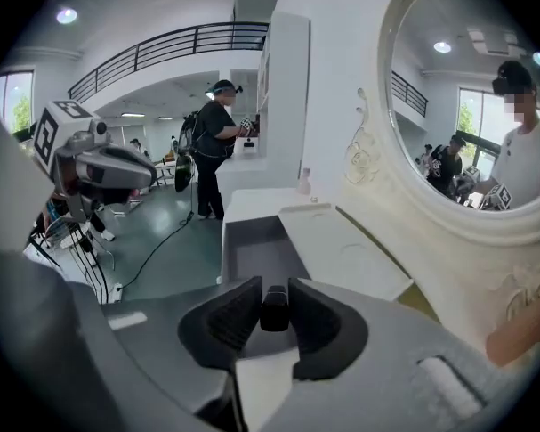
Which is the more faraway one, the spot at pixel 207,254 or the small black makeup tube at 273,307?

Seen from the camera, of the spot at pixel 207,254 and the small black makeup tube at 273,307 the further one is the spot at pixel 207,254.

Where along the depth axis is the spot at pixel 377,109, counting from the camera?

The z-distance from the camera to the spot at pixel 377,109 is 9.2 inches.

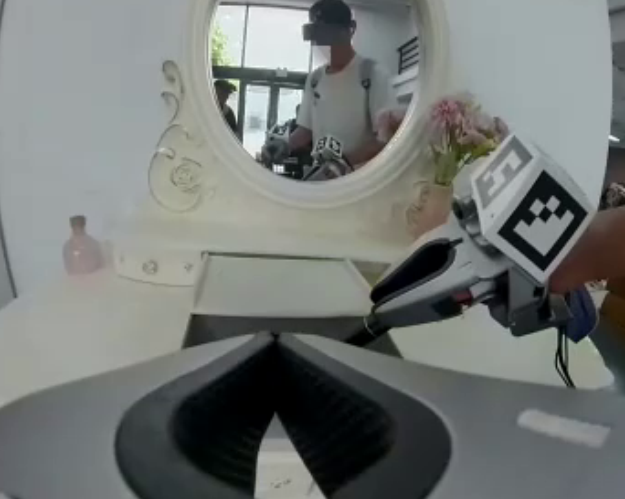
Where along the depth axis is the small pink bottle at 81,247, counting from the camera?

The z-distance from the camera to the small pink bottle at 81,247 is 16.3 inches.

